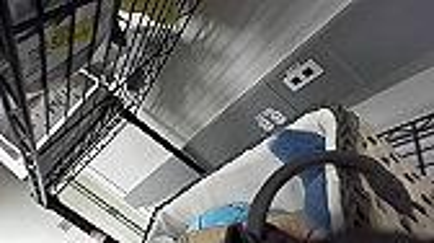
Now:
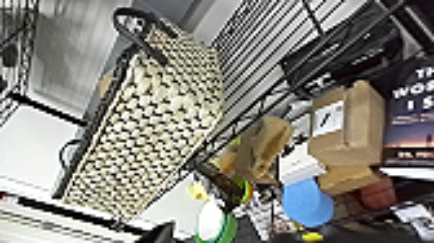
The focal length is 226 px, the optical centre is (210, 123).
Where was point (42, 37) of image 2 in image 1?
[171, 61]
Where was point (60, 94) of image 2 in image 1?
[166, 118]
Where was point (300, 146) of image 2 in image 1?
out of view
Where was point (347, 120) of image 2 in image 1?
out of view
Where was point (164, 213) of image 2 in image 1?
out of view
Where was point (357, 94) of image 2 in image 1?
out of view
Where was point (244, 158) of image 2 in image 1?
out of view
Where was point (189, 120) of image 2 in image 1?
out of view
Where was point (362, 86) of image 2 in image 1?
out of view
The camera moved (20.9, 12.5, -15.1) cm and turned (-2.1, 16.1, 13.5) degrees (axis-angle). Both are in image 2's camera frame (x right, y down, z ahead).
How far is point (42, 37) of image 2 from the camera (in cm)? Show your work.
Same point in image 1: (171, 61)
Lens distortion: small
With the camera's turn undone = (171, 61) rotated by (2.1, -16.1, -13.5) degrees = (83, 65)
Disparity in x = 83 - 42 = 41 px
Pixels from centre = 83 - 210 = -127 px
Depth = (focal length * move right - pixels from centre * move ahead) / disparity = (226 * 20.9 - (-127) * (-15.1)) / 41 = (4723.4 - 1917.7) / 41 = 2805.7 / 41 = 68.4 cm
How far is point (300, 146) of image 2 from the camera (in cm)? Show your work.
Same point in image 1: out of view, so can't triangulate
Estimated depth ≈ 64.1 cm
